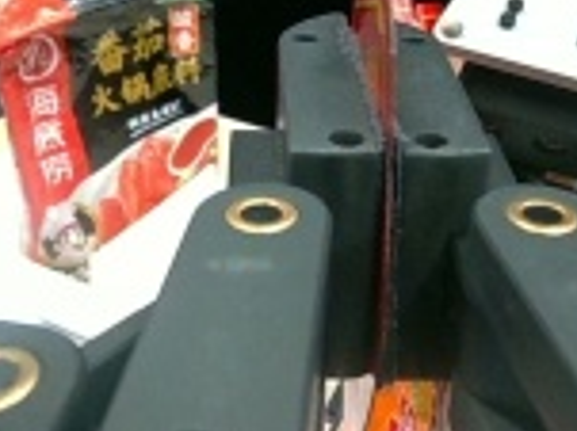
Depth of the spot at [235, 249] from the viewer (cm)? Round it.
7cm

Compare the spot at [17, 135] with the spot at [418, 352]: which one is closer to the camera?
the spot at [418, 352]

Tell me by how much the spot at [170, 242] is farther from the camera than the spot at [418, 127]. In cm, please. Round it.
43cm

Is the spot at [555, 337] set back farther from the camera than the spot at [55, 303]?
nope

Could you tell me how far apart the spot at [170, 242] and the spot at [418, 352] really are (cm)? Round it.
44cm

